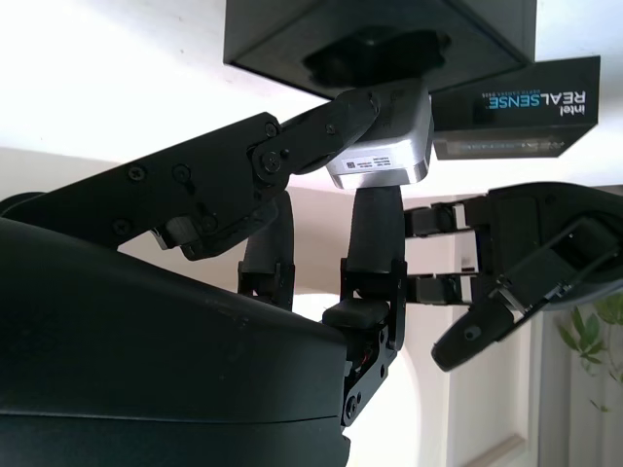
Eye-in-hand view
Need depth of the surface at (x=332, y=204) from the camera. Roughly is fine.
Roughly 1.14m.
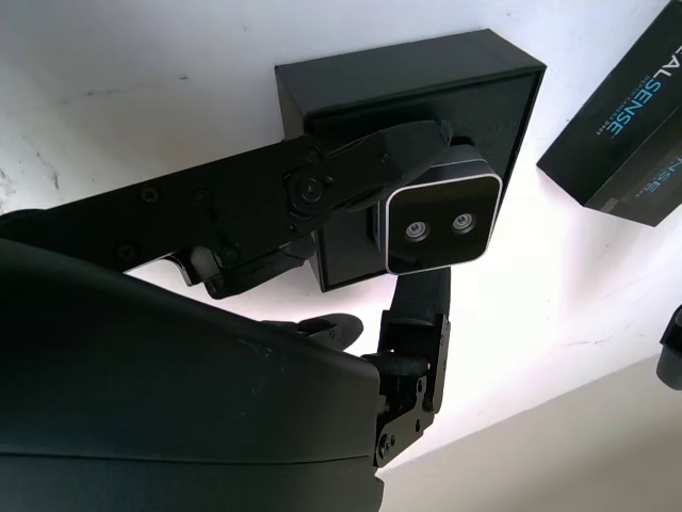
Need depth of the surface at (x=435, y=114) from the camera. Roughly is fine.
Roughly 0.14m.
